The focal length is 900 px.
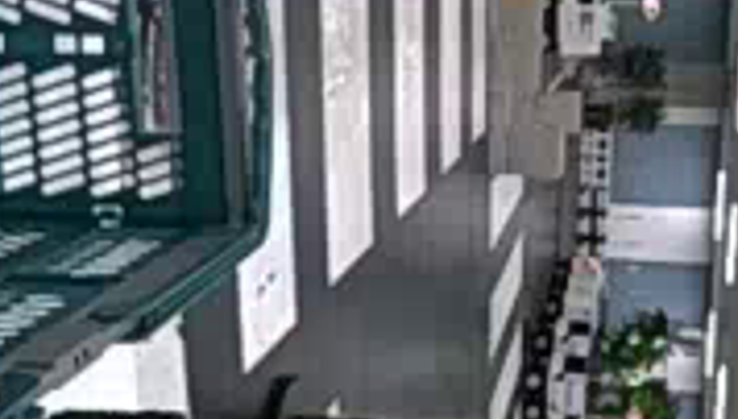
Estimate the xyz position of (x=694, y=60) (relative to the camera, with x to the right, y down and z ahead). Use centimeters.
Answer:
(477.5, -219.0, 1256.3)

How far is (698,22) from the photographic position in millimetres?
12469

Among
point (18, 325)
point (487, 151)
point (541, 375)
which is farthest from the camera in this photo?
point (541, 375)

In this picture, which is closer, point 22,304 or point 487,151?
point 22,304

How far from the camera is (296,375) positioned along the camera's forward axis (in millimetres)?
3047

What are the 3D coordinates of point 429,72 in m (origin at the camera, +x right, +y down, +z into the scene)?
(0.324, -0.706, 4.623)

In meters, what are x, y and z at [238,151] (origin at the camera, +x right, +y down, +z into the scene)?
(-0.061, -0.029, 0.452)

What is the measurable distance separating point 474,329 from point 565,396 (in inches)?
123.55

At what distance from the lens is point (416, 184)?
4.502 m

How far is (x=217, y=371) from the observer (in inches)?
99.83

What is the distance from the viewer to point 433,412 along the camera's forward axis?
520.7 cm

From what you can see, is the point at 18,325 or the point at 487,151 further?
the point at 487,151

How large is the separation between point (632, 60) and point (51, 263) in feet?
43.312

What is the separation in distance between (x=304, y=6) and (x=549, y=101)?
5.344m

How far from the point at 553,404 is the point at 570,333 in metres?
1.413

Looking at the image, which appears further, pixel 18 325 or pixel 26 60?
pixel 26 60

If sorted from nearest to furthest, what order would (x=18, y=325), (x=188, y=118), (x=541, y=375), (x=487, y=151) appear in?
(x=18, y=325) < (x=188, y=118) < (x=487, y=151) < (x=541, y=375)

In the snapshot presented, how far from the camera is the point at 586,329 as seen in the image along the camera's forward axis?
1029.2 cm

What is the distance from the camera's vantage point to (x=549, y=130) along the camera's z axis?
673.8cm

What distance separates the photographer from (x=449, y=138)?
5.240 m

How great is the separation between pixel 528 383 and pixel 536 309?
138.9cm

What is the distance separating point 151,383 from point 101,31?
6.088 feet

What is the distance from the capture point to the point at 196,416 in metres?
2.432
